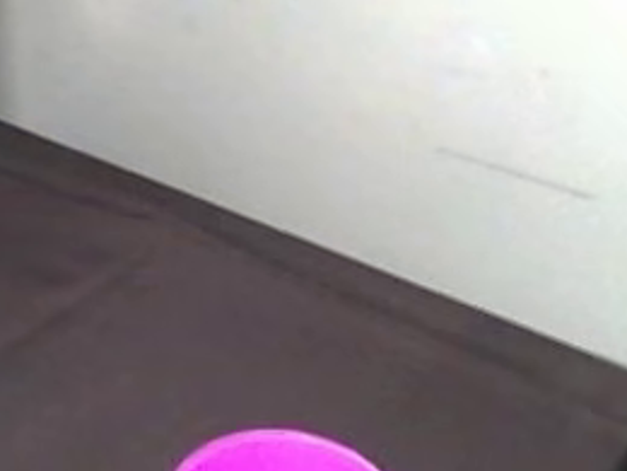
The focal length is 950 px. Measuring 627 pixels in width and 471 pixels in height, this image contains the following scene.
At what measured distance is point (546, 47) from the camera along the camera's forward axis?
69.5cm

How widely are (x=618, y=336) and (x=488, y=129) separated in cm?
18.0

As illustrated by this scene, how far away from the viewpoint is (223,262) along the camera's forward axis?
1.642ft

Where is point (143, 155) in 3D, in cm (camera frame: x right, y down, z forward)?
(-17.0, -7.9, 93.7)

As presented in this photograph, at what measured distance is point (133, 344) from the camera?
43.1 centimetres

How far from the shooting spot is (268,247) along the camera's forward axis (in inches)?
20.37

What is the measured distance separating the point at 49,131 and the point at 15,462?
69.0 cm

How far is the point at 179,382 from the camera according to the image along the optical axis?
1.350ft

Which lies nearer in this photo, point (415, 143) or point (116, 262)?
point (116, 262)

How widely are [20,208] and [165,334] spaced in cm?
14.1

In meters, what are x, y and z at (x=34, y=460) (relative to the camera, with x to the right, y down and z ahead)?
(-0.109, 0.089, 0.359)

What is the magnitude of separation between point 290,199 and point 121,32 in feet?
0.749

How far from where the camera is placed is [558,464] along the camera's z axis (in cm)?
40.1

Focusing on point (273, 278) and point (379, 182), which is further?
point (379, 182)

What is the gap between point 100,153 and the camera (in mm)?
966

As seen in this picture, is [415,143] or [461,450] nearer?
[461,450]

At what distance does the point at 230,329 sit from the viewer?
450 millimetres

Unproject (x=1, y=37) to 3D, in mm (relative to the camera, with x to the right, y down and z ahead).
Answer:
(-332, -212, 983)

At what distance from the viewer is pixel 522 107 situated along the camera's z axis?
2.363 feet

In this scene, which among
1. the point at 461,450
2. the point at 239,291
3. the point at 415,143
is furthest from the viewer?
the point at 415,143

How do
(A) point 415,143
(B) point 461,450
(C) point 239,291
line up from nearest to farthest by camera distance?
(B) point 461,450 → (C) point 239,291 → (A) point 415,143

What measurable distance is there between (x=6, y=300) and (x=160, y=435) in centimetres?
12.1

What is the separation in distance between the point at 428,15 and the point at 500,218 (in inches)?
6.38
